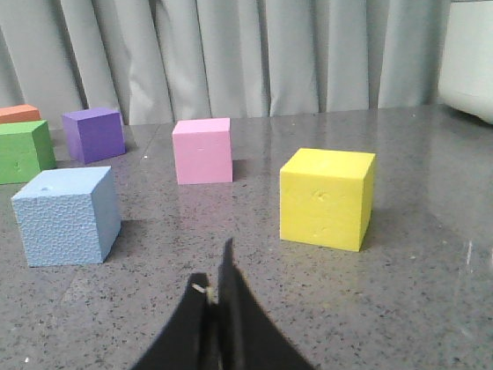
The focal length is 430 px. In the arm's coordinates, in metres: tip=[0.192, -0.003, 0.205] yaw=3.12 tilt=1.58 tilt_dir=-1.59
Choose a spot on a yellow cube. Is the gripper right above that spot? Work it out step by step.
Yellow cube: pixel (327, 199)
Where the gripper would land: below the picture
Gap right in the picture ≈ 0.078 m
Gap up in the picture ≈ 0.202 m
Picture right, in the arm's axes = (cos(yaw), sin(yaw)) = (cos(3.12), sin(3.12)) = (-1.000, 0.022)
Picture up, in the arm's axes = (-sin(yaw), cos(yaw)) = (-0.022, -1.000)
Move = gap right * picture right + gap up * picture up = 0.078 * (-1.000, 0.022) + 0.202 * (-0.022, -1.000) = (-0.082, -0.200) m
Target = tip + move = (0.192, -0.003) + (-0.082, -0.200) = (0.110, -0.203) m
Distance to move = sqrt((-0.082)^2 + (-0.200)^2) = 0.216 m
Lined up (within 0.02 m)? 0.216 >= 0.02, so no
